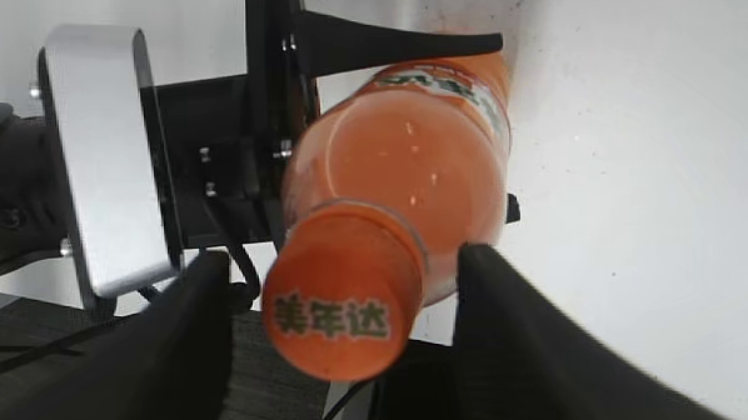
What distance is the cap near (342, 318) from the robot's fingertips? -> ~0.5 in
